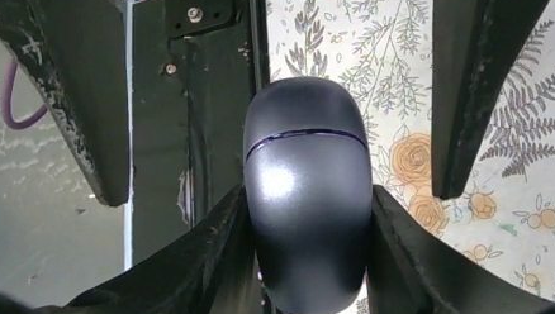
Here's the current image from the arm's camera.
Seen from the camera, the spot at 58,27 lies at a depth of twelve centimetres.
Seen from the camera, the spot at 208,263 lies at a depth of nine centimetres.
Seen from the camera, the spot at 233,125 lies at a depth of forty-seven centimetres.
Seen from the camera, the spot at 228,175 lies at a depth of forty-six centimetres.
Seen from the camera, the spot at 328,160 lies at a depth of eleven centimetres.
